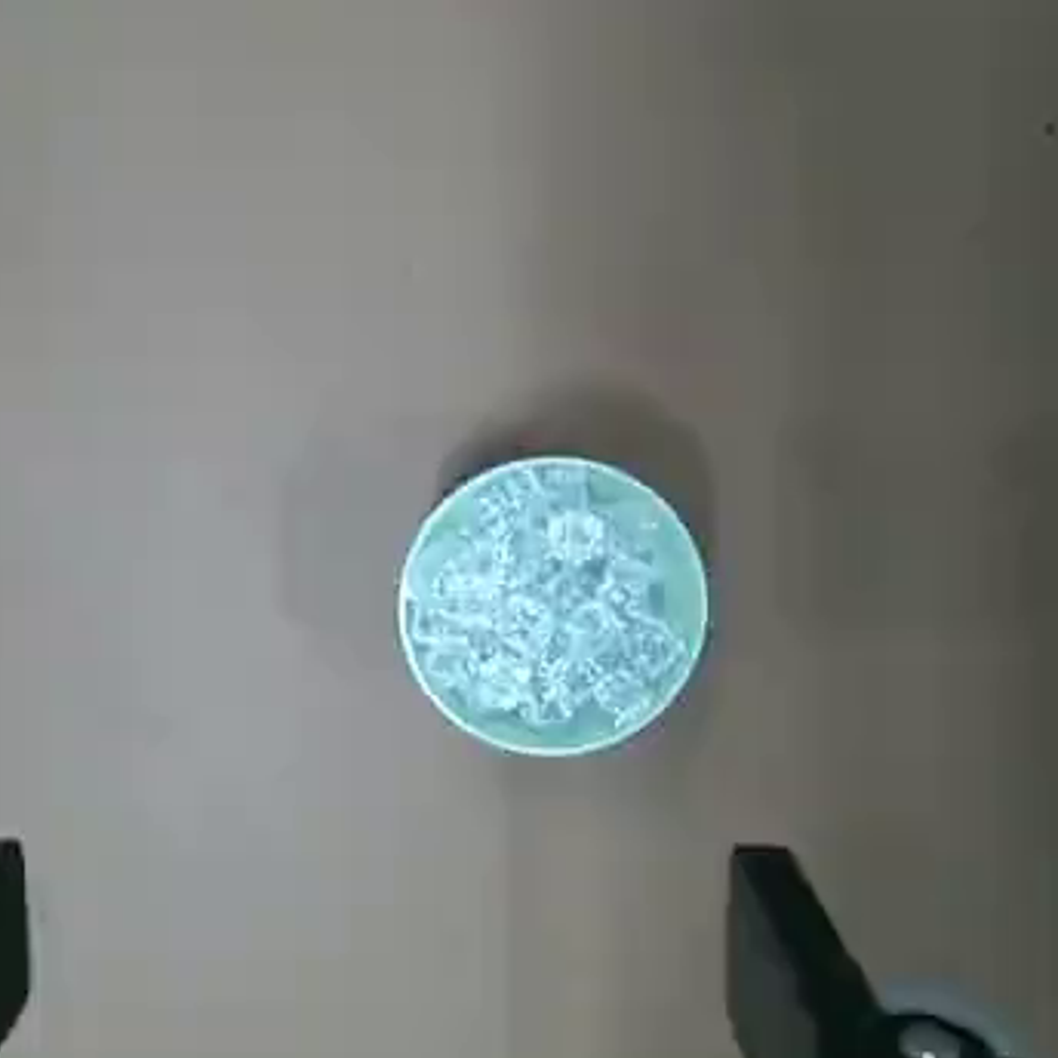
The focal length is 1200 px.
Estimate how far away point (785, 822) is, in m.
0.591
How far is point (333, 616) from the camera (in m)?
0.576
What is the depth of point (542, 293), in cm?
55.3
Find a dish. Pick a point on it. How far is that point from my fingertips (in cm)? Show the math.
Where the fingertips would meet: at (385, 865), depth ≈ 15.6 cm
Dish: at (558, 601), depth ≈ 53.3 cm
Forward = object depth - fingertip depth = 53.3 - 15.6 = 37.7 cm
Right of the fingertips ≈ 5.7 cm
Down from the fingertips ≈ 0.4 cm
Distance = √(forward² + right² + down²) = √(37.7² + 5.7² + 0.4²) = 38.1 cm
